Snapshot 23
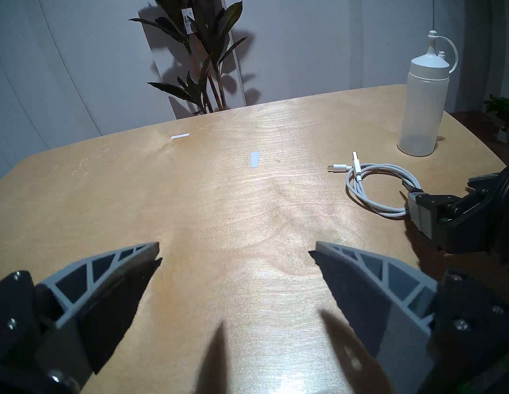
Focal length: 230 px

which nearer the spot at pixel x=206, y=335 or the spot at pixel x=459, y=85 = the spot at pixel x=206, y=335
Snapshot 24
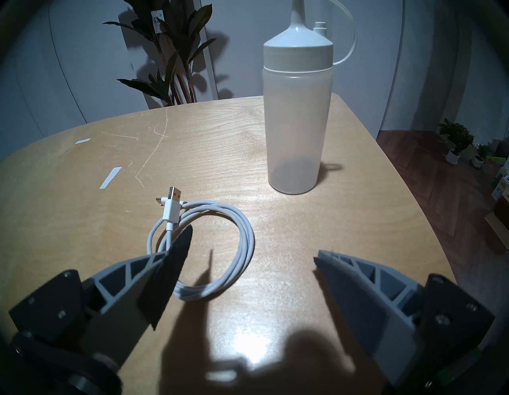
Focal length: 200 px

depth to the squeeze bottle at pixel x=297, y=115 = 13.1 cm
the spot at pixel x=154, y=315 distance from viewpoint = 8.3 cm
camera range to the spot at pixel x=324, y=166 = 21.4 cm
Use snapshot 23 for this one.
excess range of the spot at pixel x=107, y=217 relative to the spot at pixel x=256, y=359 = 16.2 cm
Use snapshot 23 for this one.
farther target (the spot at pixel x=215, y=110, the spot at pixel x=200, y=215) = the spot at pixel x=215, y=110
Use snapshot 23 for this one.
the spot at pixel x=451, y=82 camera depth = 157.0 cm
